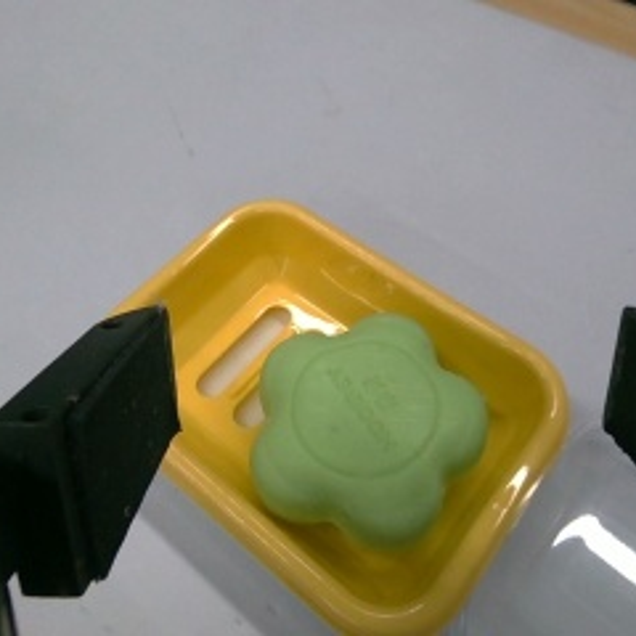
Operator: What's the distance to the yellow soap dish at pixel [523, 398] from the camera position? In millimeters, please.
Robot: 171 mm
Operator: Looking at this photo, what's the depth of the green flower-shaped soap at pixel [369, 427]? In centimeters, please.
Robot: 14.7 cm
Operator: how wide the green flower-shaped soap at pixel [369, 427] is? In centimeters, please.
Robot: 6.0 cm
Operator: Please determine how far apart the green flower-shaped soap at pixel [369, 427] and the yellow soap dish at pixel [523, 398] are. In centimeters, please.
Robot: 5.3 cm
